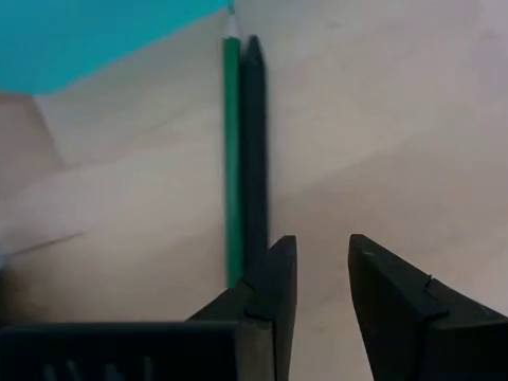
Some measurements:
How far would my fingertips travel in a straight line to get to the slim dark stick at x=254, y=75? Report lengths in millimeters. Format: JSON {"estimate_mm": 76}
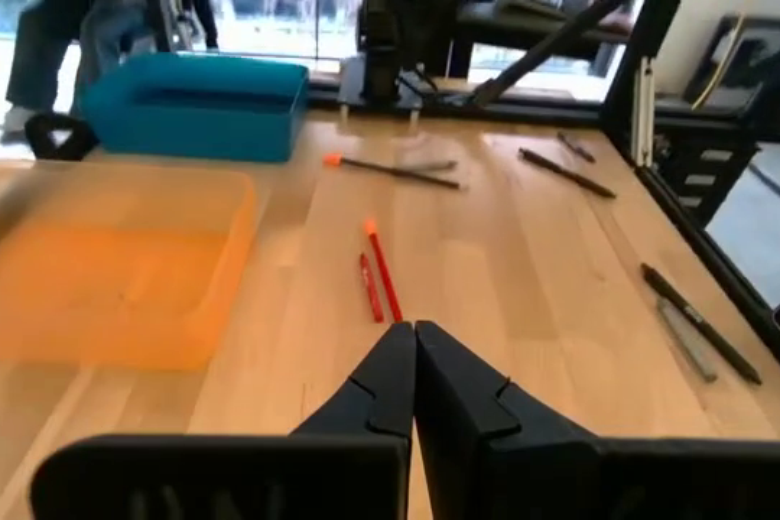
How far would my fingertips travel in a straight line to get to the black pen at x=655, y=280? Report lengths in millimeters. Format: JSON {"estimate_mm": 437}
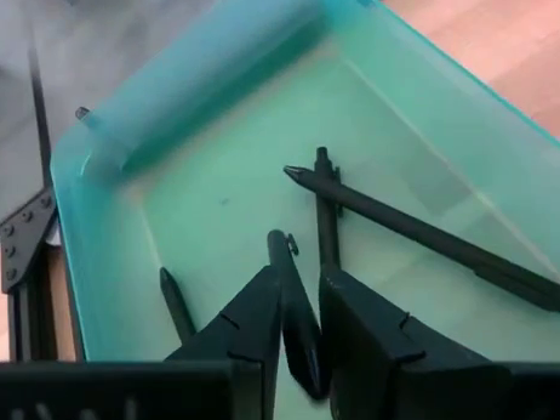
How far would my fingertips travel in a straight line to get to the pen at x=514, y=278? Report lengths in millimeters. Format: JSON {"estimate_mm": 104}
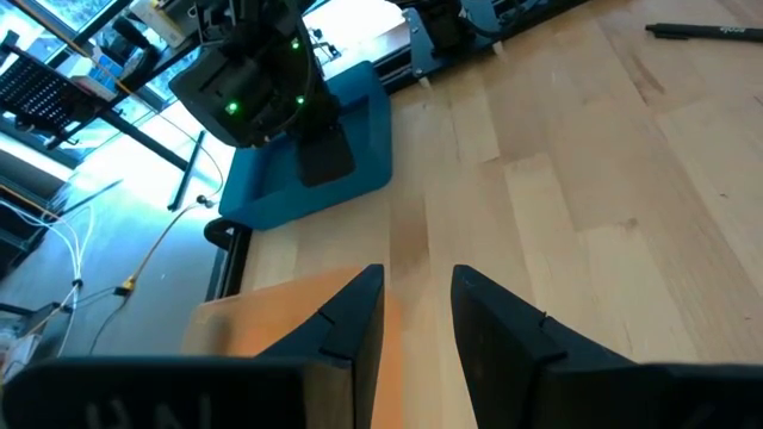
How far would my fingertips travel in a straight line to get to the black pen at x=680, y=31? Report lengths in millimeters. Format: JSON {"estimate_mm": 441}
